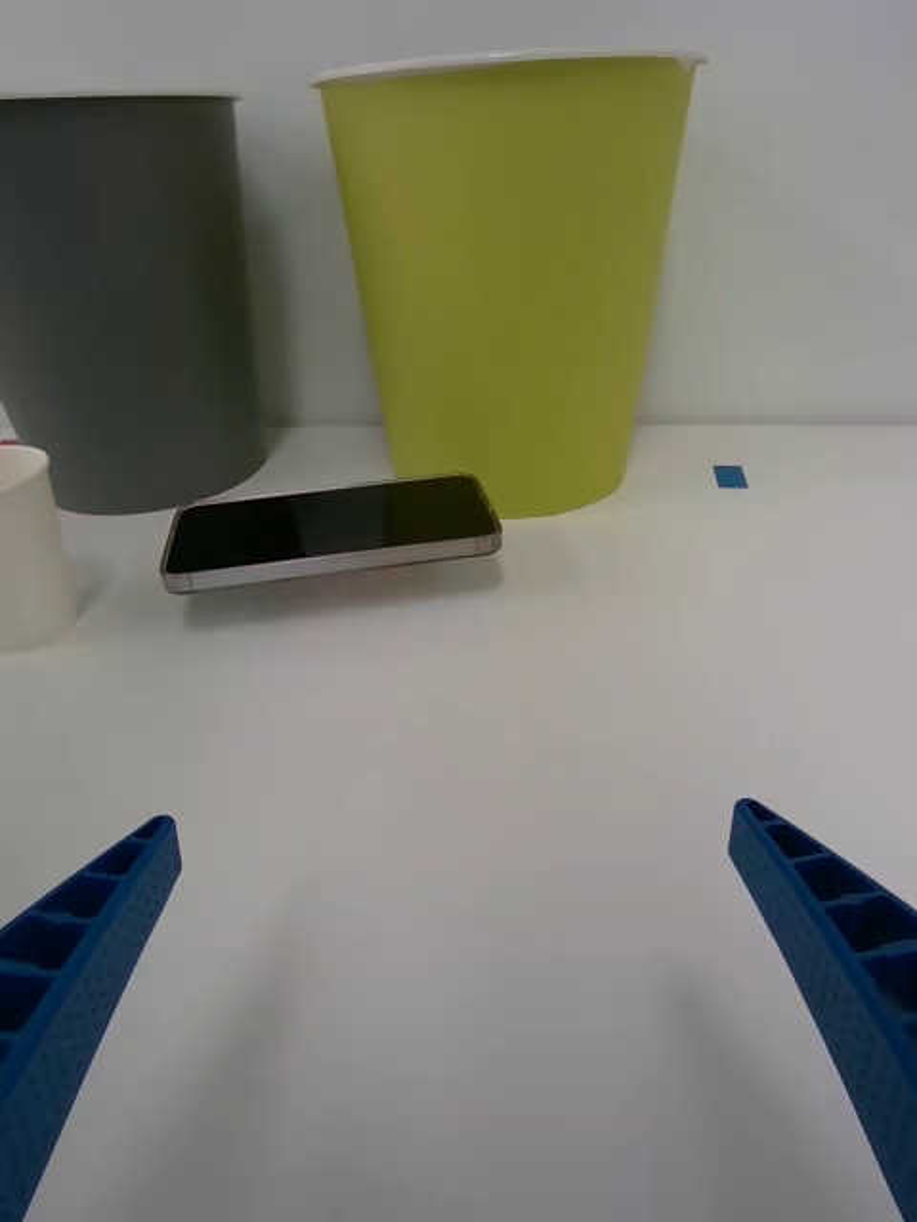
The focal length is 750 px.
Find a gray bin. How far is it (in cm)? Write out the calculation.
Location: (119, 304)
Endpoints: (118, 96), (137, 512)
Apparent size = sqrt((137 - 118)^2 + (512 - 96)^2) = 416 px
Physical size ≈ 23.0 cm
Depth = focal length * physical size / apparent size = 750 * 23.0 / 416 = 41.5 cm
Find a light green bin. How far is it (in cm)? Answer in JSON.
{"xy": [507, 289], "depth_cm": 37.6}
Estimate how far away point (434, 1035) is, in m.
0.197
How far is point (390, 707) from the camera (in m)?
0.313
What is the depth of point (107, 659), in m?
0.351
